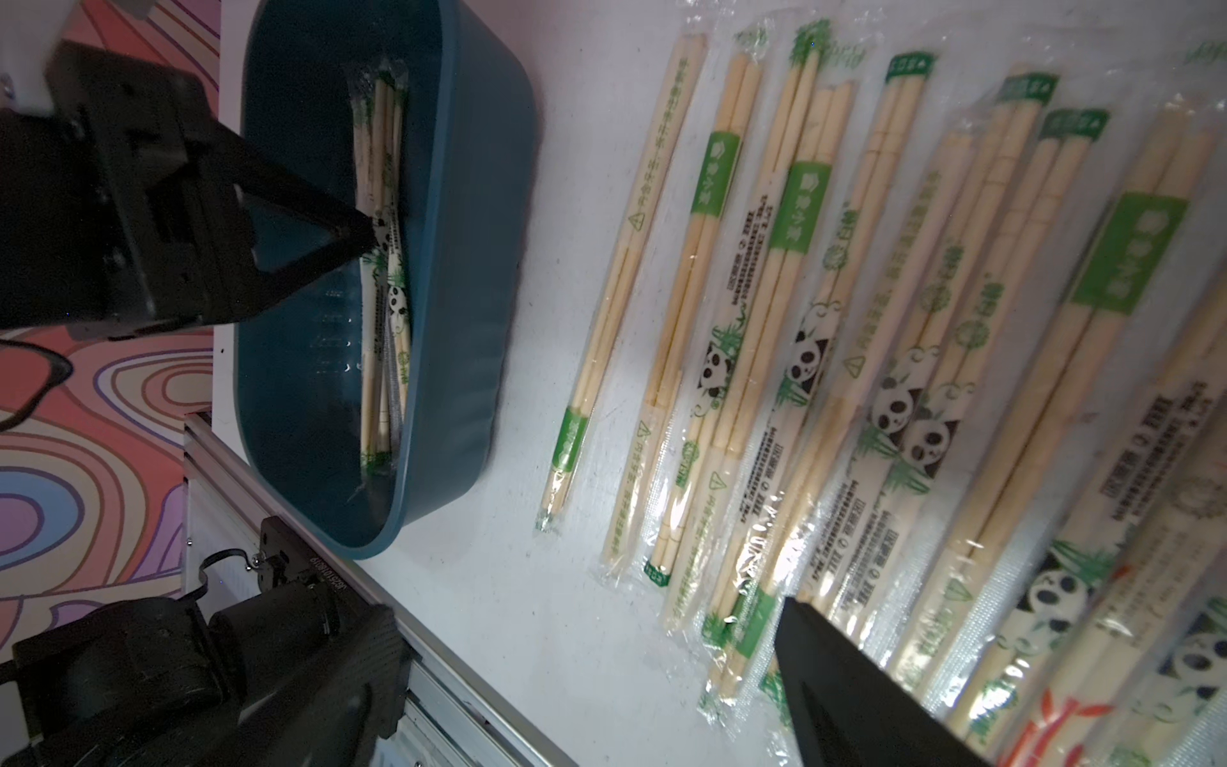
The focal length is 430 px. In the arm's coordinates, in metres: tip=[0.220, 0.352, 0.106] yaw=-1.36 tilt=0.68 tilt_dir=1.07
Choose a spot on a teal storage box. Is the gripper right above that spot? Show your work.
Teal storage box: pixel (470, 121)
Spot straight below the gripper: (717, 512)
Offset right in the picture ≈ -0.080 m
Offset up in the picture ≈ 0.139 m
Picture right, in the arm's axes = (cos(yaw), sin(yaw)) = (cos(-1.36), sin(-1.36)) = (0.209, -0.978)
Picture up, in the arm's axes = (-sin(yaw), cos(yaw)) = (0.978, 0.209)
Move = offset right * picture right + offset up * picture up = -0.080 * (0.209, -0.978) + 0.139 * (0.978, 0.209) = (0.119, 0.107) m
Target = tip + move = (0.220, 0.352) + (0.119, 0.107) = (0.339, 0.459) m
Length of the move = sqrt(0.119^2 + 0.107^2) = 0.160 m
Lined up (within 0.02 m)? 0.160 >= 0.02, so no
